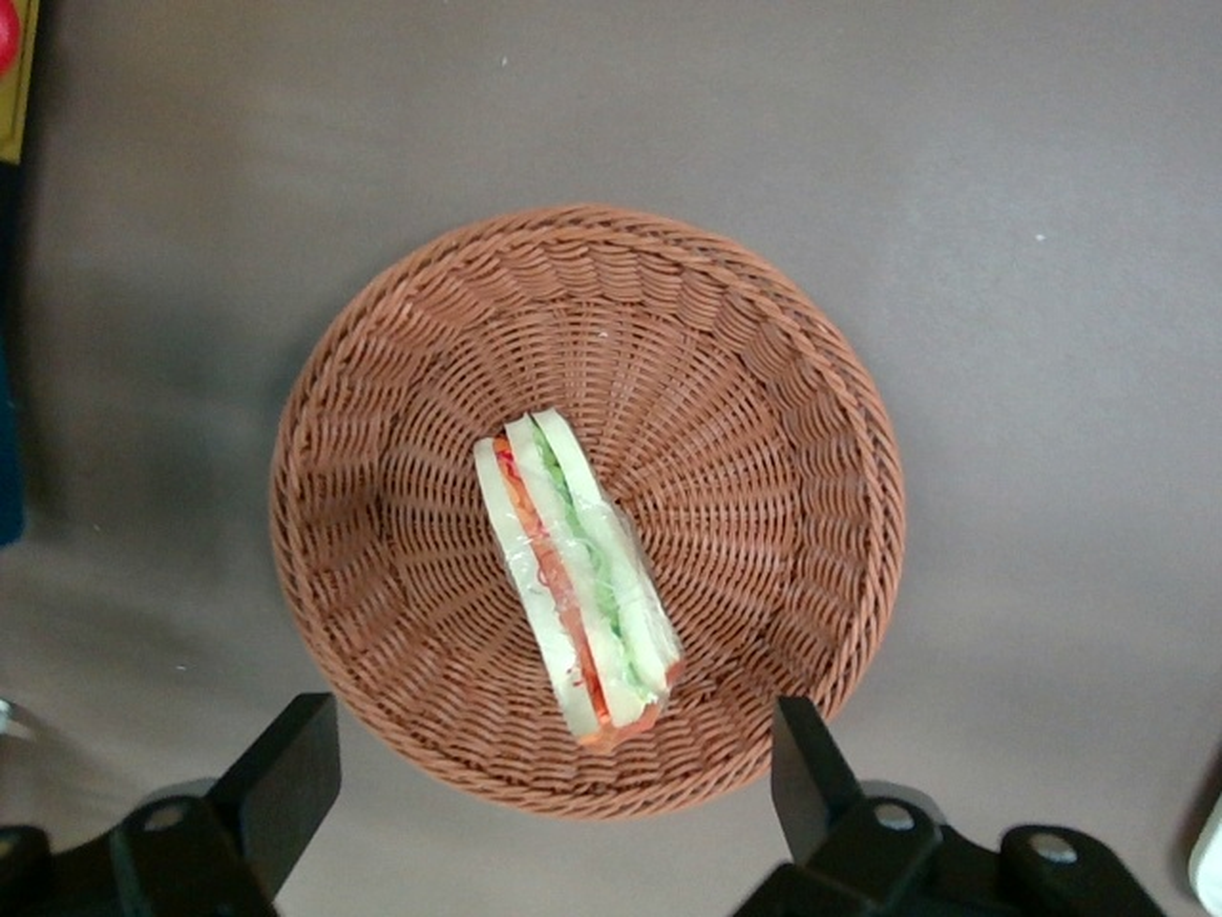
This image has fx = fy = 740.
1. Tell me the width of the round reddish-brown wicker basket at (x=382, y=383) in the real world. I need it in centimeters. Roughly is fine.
About 29 cm, judging by the image.
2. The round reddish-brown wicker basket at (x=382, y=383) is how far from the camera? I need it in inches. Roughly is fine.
14 in.
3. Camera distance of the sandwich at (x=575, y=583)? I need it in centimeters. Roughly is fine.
Around 30 cm.
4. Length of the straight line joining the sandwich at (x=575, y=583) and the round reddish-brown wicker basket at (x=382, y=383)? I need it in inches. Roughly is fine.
About 6 in apart.
